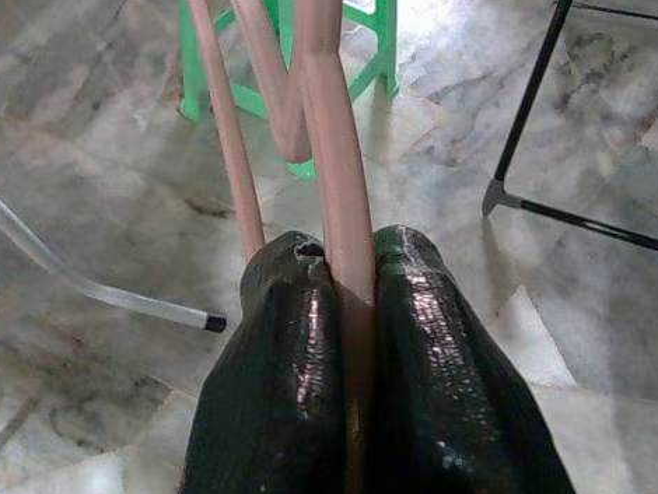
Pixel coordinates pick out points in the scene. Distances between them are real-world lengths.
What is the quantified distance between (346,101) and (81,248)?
3.012 ft

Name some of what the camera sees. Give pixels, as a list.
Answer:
- thin pink plastic hanger (318, 95)

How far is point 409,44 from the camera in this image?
120.7 cm

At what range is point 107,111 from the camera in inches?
42.08

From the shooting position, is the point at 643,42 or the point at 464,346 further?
the point at 643,42

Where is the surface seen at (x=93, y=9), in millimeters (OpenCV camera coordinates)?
(-541, -547, 1242)

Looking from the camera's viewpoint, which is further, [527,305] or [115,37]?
[115,37]

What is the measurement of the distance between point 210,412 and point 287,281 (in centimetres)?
1.8

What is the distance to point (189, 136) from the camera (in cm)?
104.0

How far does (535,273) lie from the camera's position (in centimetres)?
91.8

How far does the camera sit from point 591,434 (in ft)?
2.603

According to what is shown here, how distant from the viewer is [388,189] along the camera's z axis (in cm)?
99.2

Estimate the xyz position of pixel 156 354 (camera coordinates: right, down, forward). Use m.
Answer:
(-0.250, 0.155, 0.817)

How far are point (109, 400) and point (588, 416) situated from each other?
0.657m

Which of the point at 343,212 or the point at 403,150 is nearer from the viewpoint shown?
the point at 343,212

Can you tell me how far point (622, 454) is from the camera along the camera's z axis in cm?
78.3

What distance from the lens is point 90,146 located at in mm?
1019

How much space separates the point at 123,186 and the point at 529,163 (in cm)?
72.8
